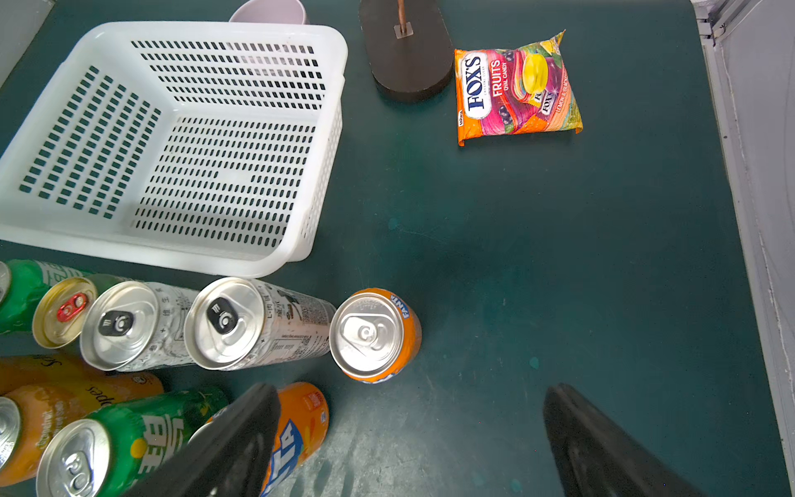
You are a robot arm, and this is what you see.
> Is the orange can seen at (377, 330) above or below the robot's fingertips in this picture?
above
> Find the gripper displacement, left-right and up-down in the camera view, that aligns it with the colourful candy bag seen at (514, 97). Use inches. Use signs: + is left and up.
(-5.4, +3.3)
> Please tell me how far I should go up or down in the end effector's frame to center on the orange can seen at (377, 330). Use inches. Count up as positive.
-2.3
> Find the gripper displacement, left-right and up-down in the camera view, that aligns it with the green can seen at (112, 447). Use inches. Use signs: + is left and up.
(+8.2, -4.8)
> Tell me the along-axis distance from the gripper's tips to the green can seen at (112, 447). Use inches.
2.1
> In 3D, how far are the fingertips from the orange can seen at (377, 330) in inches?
4.5
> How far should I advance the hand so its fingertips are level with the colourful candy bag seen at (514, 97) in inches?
13.1
